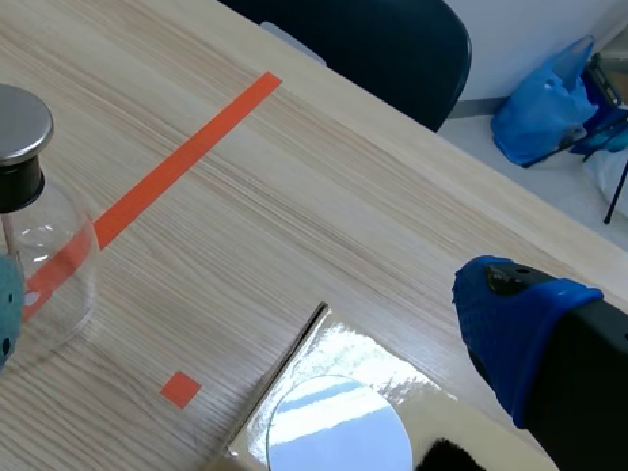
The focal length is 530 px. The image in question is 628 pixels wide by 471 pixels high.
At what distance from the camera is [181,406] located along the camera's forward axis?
326 millimetres

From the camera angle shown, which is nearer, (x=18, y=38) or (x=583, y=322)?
(x=583, y=322)

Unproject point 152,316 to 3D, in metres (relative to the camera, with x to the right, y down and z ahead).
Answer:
(-0.110, 0.055, 0.354)

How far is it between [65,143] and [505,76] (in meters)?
1.71

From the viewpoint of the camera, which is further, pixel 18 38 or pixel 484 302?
pixel 18 38

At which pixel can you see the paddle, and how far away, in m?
[337,455], 0.234 m

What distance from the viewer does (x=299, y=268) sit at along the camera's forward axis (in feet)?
1.37

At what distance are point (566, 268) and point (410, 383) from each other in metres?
0.32

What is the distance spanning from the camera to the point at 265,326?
0.38 metres

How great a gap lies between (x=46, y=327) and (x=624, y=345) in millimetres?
294

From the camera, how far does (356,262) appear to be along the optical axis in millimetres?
439

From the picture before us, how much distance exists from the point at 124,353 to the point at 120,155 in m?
0.17

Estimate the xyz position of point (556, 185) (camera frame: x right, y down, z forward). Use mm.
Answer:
(823, -169, 1844)

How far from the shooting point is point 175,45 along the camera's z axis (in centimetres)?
52.9

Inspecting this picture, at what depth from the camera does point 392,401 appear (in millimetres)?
259

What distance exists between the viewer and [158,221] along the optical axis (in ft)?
1.31

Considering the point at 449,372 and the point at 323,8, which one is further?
the point at 323,8

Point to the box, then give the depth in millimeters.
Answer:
(347, 350), 267 millimeters

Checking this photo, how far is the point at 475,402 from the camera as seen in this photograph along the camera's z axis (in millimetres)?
399
